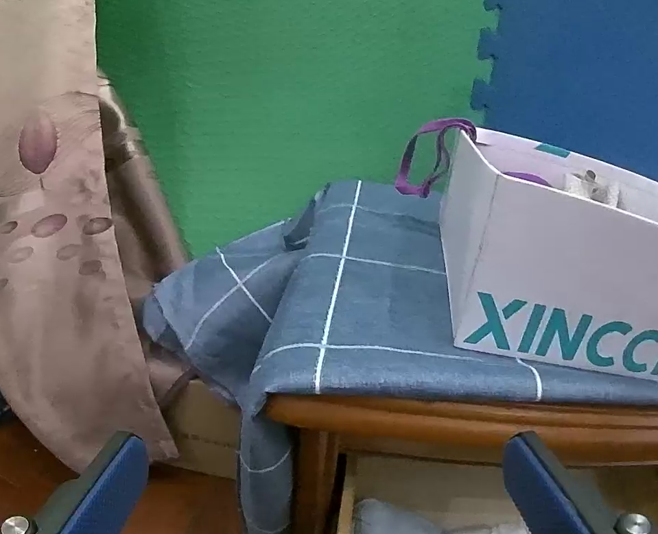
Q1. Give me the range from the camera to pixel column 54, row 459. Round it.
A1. Approximately 62 centimeters.

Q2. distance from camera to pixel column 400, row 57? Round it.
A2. I'd say 53 centimeters.

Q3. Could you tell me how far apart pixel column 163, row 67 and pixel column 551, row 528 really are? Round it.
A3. Roughly 71 centimeters in a straight line.

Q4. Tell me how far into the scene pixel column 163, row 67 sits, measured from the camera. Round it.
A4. That's 59 centimeters.

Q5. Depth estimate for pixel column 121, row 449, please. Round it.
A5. Around 9 centimeters.

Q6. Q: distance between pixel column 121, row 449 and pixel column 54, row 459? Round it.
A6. About 77 centimeters.

